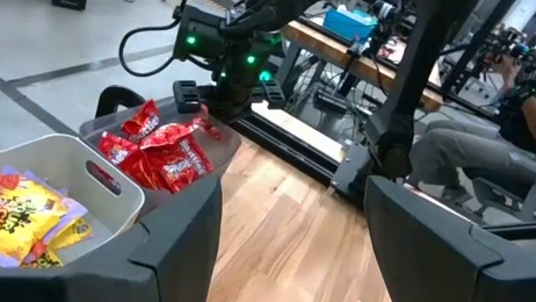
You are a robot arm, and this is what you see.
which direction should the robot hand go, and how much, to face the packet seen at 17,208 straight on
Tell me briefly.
244 millimetres left and 135 millimetres down to line up with the packet seen at 17,208.
